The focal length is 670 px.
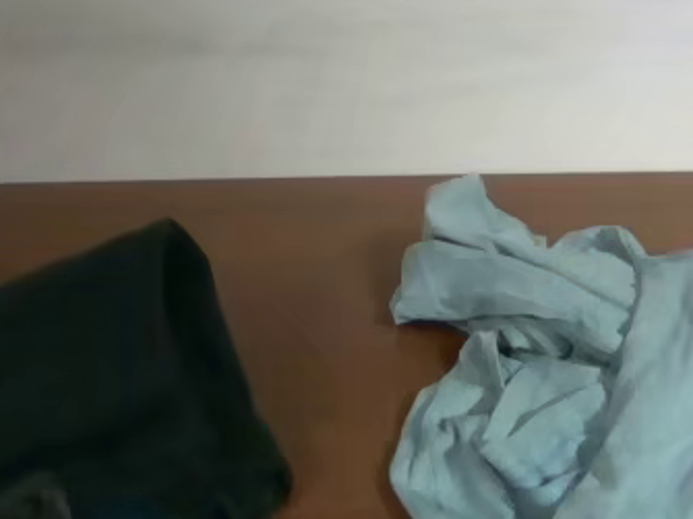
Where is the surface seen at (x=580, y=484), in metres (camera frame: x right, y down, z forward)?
(0.096, 0.092, 0.266)

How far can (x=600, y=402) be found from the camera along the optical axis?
30.8 cm

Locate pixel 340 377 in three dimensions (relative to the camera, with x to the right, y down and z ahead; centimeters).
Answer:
(-0.3, 6.7, 38.1)

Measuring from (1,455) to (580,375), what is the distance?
0.831 feet

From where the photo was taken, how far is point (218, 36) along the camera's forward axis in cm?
57.6

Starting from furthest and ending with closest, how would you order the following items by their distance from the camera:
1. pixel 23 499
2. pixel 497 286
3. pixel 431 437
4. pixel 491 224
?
pixel 491 224, pixel 497 286, pixel 431 437, pixel 23 499

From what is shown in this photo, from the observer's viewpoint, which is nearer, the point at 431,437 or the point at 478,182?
the point at 431,437

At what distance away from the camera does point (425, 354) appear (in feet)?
1.29

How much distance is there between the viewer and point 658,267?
0.39 meters

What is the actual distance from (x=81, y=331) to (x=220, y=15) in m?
0.37

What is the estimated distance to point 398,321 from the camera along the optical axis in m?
0.41

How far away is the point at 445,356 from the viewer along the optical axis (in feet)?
1.29

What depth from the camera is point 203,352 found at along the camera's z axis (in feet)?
1.05

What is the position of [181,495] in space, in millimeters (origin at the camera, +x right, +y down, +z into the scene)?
(-64, 92, 267)

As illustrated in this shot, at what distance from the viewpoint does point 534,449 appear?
0.966 ft

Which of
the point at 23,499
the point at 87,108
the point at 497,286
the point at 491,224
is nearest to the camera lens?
the point at 23,499

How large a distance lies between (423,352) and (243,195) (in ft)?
0.89

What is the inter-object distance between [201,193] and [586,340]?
38.5cm

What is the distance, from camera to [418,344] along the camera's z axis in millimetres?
404

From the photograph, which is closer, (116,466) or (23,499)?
(23,499)

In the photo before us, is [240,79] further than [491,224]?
Yes

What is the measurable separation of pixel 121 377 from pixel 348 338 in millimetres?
176

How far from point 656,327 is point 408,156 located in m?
0.33
